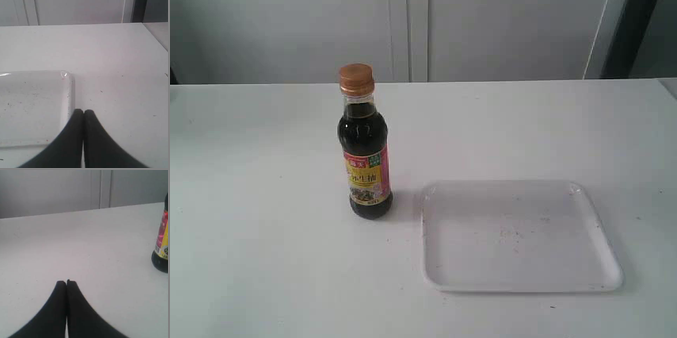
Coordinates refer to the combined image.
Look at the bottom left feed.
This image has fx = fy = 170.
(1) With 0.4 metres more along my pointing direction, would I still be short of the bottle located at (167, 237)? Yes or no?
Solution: No.
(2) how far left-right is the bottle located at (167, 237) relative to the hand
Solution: The left/right gap between the gripper fingers and the bottle located at (167, 237) measures 19.4 centimetres right.
